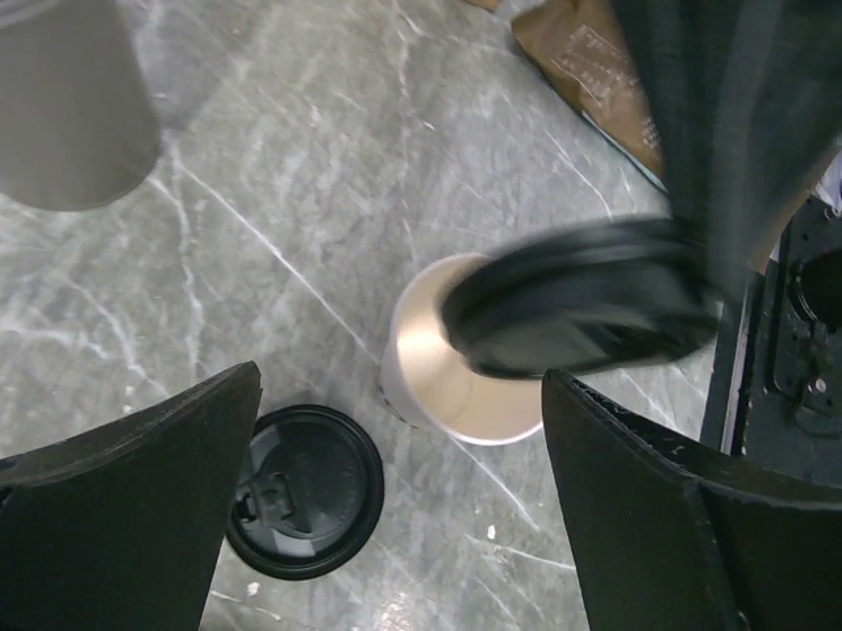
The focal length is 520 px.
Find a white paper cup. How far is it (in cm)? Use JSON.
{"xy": [430, 388], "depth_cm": 32.3}
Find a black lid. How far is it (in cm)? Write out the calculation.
Position in the image: (308, 502)
Opposite edges: (287, 579), (333, 410)
Size in the image = sqrt((333 - 287)^2 + (579 - 410)^2) = 175 px
Actual size: about 9.2 cm
Distance from the camera = focal length * actual size / size in the image = 520 * 9.2 / 175 = 27.3 cm
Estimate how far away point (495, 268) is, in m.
0.140
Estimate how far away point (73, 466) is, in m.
0.077
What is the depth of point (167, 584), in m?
0.097
